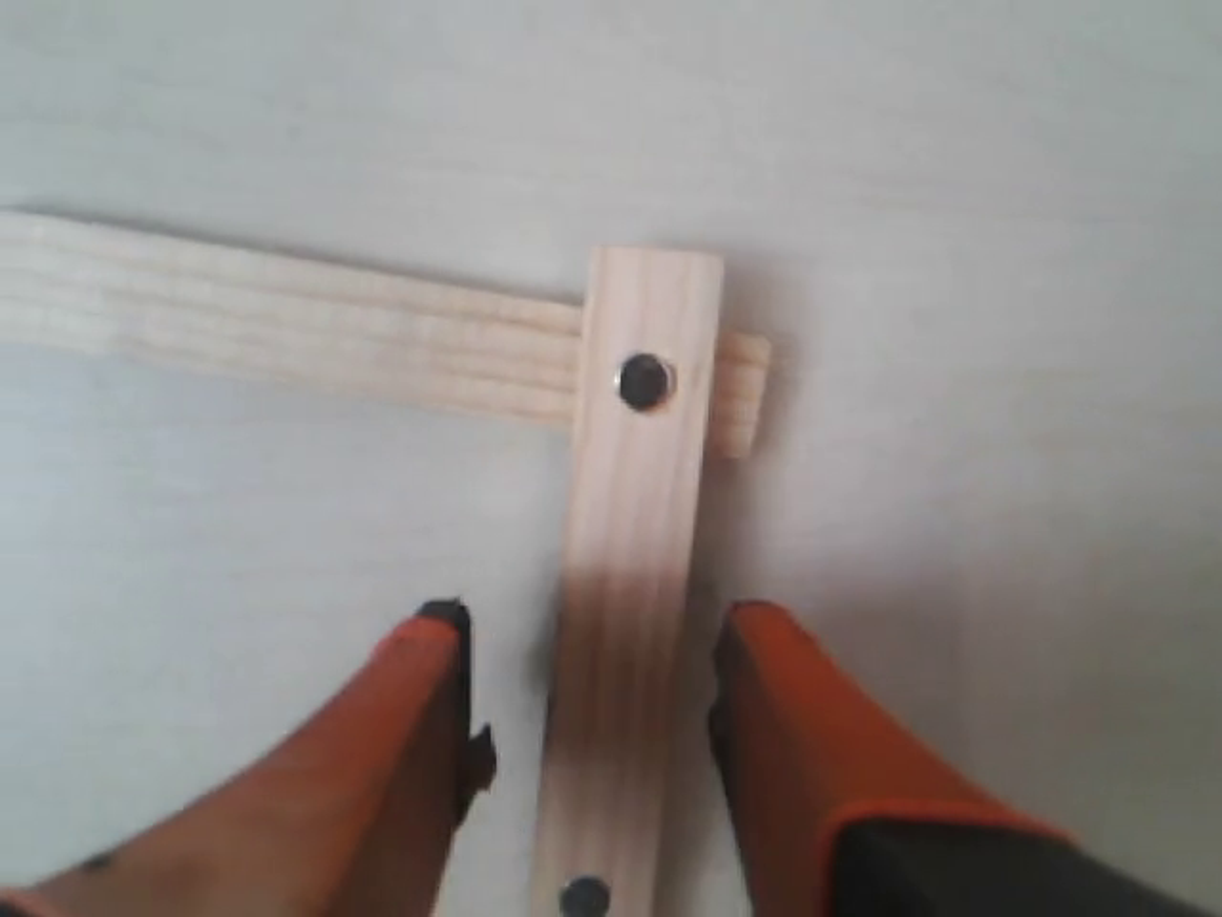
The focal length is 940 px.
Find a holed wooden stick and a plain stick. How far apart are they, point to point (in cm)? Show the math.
Holed wooden stick: at (640, 556), depth ≈ 12.3 cm
Plain stick: at (289, 327), depth ≈ 12.1 cm
Gap in the image plane ≈ 5.4 cm
Depth gap = 12.3 - 12.1 = 0.2 cm
Distance = sqrt(gap in the image plane^2 + depth gap^2) = sqrt(5.4^2 + 0.2^2) = 5.4 cm
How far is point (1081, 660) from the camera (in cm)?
14.2
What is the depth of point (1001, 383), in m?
0.139
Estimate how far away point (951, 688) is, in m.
0.141
